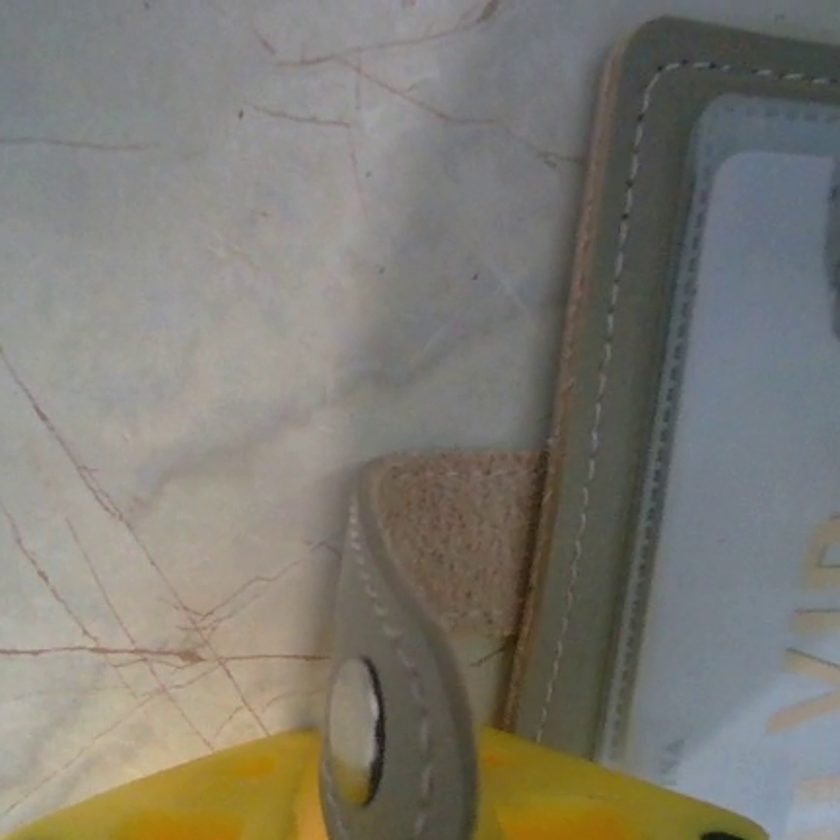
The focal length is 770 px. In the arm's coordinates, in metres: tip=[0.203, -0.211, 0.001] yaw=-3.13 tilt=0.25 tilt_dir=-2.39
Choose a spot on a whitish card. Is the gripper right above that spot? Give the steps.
Whitish card: at (802, 487)
Spot straight below the gripper: (368, 758)
Gap right in the picture: about 0.048 m
Gap up in the picture: about 0.034 m
Picture right, in the arm's axes = (cos(yaw), sin(yaw)) = (cos(-3.13), sin(-3.13)) = (-1.000, -0.012)
Picture up, in the arm's axes = (-sin(yaw), cos(yaw)) = (0.012, -1.000)
Move = gap right * picture right + gap up * picture up = 0.048 * (-1.000, -0.012) + 0.034 * (0.012, -1.000) = (-0.048, -0.035) m
Goal = tip + move = (0.203, -0.211) + (-0.048, -0.035) = (0.155, -0.246) m
Distance to move = sqrt((-0.048)^2 + (-0.035)^2) = 0.059 m
Lined up (within 0.02 m)? 0.059 >= 0.02, so no
